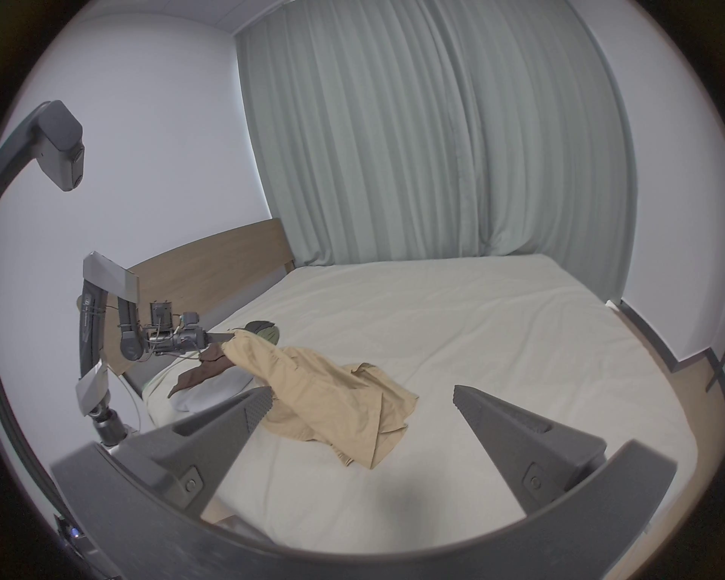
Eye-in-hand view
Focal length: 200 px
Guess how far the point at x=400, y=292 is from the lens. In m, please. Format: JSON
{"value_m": 0.935}
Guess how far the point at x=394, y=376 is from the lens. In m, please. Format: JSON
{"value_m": 0.496}
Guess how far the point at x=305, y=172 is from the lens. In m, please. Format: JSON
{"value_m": 1.313}
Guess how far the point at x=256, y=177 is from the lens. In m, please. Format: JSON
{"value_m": 1.380}
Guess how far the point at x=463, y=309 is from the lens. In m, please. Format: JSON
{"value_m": 0.702}
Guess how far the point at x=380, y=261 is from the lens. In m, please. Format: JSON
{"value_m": 1.449}
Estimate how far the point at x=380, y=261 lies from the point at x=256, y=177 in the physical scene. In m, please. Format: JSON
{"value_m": 1.262}
